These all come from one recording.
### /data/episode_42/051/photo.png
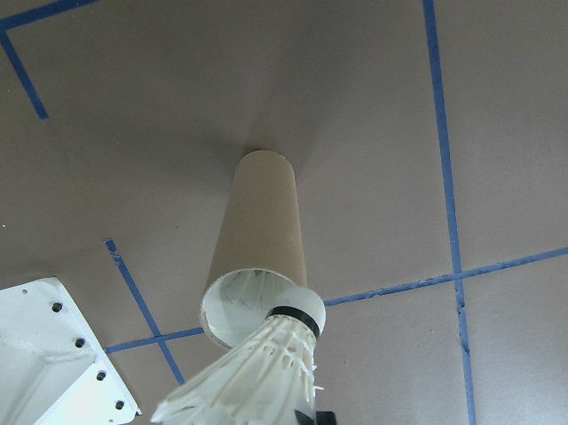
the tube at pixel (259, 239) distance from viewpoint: 273 millimetres
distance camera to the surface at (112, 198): 471 millimetres
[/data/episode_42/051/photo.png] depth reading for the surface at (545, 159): 460 millimetres
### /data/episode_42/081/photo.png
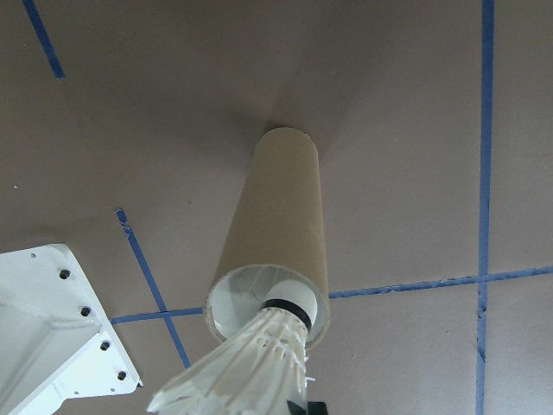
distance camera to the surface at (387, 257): 469 millimetres
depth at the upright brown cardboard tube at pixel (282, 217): 246 millimetres
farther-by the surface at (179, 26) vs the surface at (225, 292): 148 millimetres
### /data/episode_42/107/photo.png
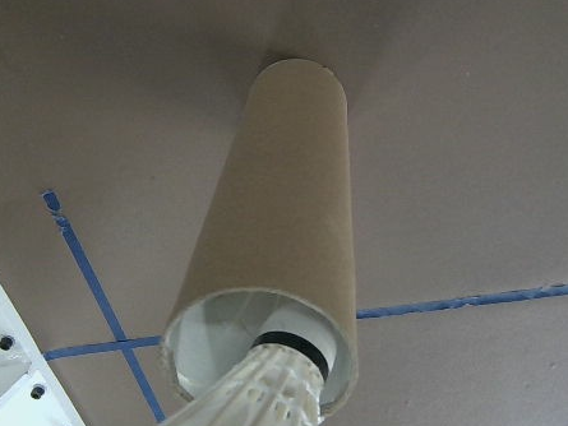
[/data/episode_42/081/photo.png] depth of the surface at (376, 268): 477 millimetres
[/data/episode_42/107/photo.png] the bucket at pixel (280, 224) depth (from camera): 222 millimetres
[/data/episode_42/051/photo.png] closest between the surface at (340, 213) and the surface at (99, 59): the surface at (99, 59)
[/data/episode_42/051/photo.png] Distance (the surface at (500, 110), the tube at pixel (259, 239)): 319 millimetres
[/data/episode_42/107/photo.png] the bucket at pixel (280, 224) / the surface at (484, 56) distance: 224 millimetres
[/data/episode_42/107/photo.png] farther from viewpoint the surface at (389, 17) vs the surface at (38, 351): the surface at (38, 351)
